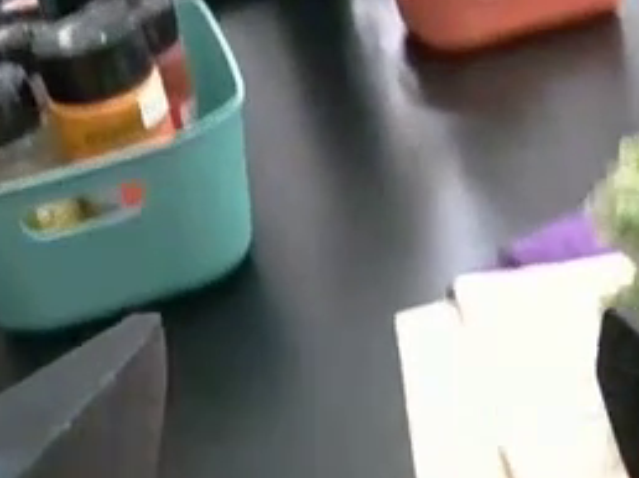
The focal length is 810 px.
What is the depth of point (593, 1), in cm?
51.4
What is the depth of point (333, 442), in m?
0.264
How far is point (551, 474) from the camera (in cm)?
23.0
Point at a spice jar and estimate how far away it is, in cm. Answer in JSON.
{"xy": [110, 110], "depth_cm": 33.3}
